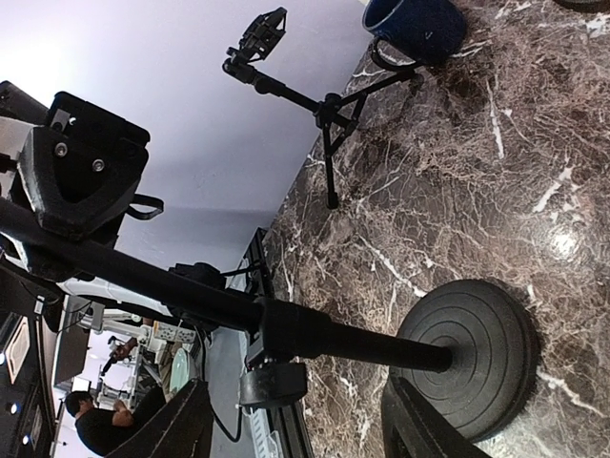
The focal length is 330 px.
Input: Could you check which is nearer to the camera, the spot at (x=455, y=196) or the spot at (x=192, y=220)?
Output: the spot at (x=455, y=196)
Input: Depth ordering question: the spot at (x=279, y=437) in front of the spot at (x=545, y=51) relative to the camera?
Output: no
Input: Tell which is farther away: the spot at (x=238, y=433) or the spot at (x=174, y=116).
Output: the spot at (x=174, y=116)
